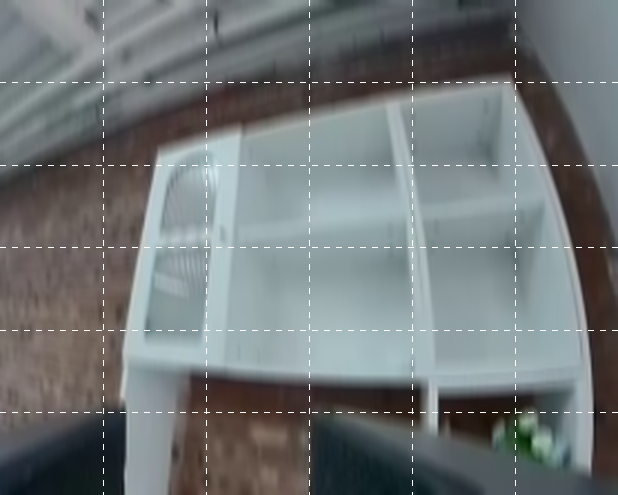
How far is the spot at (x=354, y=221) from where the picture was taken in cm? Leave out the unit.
74
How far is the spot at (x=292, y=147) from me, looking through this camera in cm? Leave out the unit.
97
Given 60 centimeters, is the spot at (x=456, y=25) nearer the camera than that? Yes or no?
no
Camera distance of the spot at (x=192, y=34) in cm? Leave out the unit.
124
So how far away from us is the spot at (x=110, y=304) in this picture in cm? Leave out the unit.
122
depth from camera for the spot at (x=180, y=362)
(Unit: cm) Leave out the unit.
70
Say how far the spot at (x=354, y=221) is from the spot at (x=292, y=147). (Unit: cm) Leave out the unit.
36
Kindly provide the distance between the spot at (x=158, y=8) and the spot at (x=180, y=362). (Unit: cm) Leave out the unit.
169
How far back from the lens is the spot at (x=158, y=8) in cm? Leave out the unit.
137
